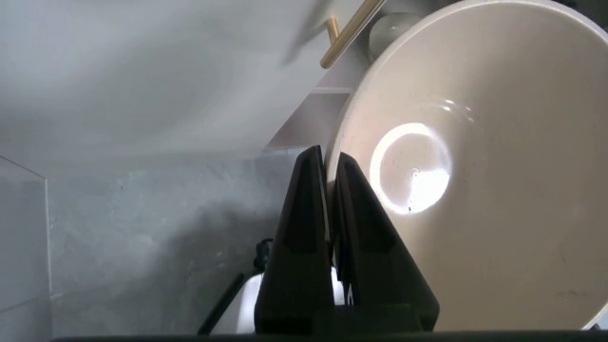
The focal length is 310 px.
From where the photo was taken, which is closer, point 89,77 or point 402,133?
point 402,133

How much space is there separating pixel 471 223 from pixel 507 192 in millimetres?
26

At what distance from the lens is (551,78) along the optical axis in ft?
0.472

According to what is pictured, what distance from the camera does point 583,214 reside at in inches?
5.90

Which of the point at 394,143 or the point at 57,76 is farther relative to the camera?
the point at 57,76

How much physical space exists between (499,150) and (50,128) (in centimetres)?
44.1

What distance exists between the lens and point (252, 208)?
79.1 cm

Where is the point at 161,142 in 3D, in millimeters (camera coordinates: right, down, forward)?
(-220, -51, 477)

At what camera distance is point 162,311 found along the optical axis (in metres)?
0.670

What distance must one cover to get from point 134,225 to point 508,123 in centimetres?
71.7

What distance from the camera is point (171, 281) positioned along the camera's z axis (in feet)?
2.254

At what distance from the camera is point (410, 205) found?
17.1 cm

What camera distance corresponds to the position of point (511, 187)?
167mm

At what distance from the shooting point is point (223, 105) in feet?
1.276

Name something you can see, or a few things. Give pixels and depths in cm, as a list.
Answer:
- large bowl [476,171]: 17.1 cm

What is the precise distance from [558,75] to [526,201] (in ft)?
0.211

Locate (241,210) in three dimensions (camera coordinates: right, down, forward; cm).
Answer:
(-15.4, 8.8, 77.9)

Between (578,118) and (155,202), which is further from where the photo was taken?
(155,202)
